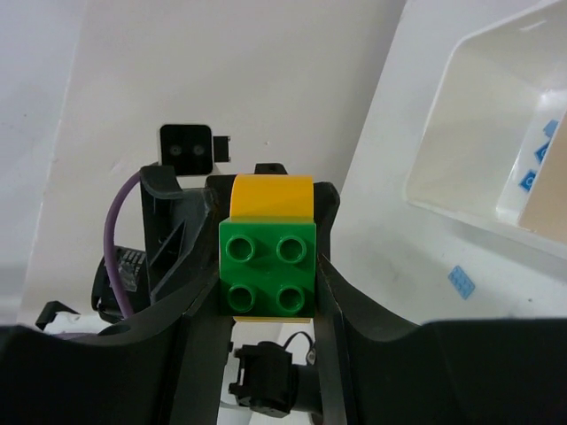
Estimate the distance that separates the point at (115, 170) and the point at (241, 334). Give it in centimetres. 45.6
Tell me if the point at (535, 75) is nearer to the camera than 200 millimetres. no
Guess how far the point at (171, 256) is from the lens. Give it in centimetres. 19.4
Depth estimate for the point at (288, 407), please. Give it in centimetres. 46.5
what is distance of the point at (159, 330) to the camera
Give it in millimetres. 69
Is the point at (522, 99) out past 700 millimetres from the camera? no
